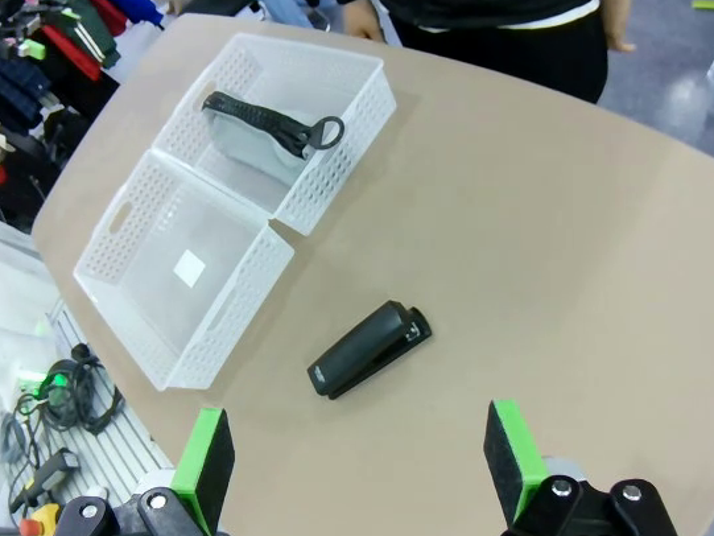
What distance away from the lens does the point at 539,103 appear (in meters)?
0.476

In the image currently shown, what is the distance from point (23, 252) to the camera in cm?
189.4

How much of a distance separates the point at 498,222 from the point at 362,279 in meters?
0.149

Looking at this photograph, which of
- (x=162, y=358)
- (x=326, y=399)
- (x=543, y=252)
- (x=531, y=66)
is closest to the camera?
(x=543, y=252)

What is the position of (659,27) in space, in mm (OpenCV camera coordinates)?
(1135, -913, 1390)

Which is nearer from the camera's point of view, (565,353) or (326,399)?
(565,353)

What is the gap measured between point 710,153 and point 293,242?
1.371 metres

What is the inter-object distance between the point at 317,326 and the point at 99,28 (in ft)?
5.750

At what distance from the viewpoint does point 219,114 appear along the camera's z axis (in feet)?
1.873

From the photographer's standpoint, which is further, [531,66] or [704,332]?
[531,66]

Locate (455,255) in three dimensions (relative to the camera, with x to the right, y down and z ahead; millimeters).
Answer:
(96, -12, 459)

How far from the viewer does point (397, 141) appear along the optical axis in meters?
0.536

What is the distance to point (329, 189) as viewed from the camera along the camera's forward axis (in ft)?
1.733

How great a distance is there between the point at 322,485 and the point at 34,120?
6.153 feet

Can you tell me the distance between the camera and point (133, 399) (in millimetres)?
579

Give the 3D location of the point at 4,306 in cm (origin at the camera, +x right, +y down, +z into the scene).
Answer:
(-156.0, 16.2, 171.9)

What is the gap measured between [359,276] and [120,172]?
545 mm

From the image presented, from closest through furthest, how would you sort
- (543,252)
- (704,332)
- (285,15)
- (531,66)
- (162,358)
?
(704,332), (543,252), (162,358), (531,66), (285,15)

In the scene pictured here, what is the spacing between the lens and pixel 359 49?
623 mm

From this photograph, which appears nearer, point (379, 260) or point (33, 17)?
point (379, 260)

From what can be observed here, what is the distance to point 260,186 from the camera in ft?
1.982

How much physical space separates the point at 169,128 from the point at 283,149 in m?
0.213

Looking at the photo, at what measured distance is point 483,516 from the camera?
362 mm
